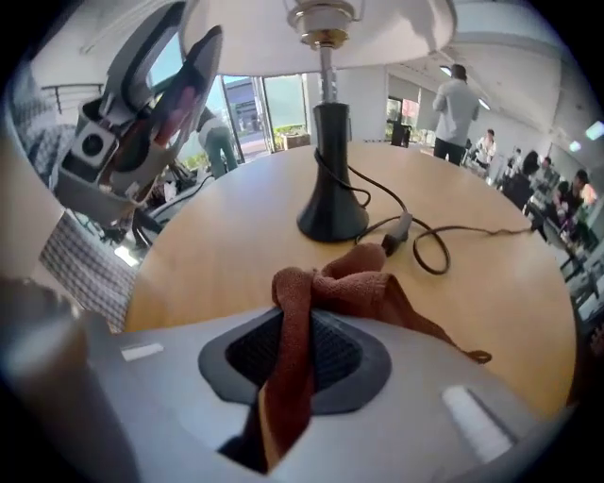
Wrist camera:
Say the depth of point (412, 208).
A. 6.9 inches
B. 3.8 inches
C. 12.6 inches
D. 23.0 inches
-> A
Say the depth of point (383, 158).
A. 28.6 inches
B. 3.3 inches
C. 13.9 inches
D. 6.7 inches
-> C
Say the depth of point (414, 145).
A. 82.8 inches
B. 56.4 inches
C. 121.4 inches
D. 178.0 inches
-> C
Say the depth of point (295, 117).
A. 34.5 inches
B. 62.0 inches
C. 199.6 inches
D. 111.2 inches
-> D
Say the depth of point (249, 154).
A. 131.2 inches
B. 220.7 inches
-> A
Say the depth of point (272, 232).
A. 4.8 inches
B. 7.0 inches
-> B
